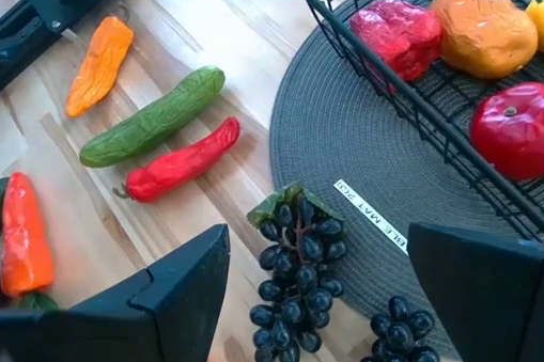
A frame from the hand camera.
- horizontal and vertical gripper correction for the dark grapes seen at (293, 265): left 0.3 inches / down 4.0 inches
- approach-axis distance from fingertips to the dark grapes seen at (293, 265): 5.2 inches
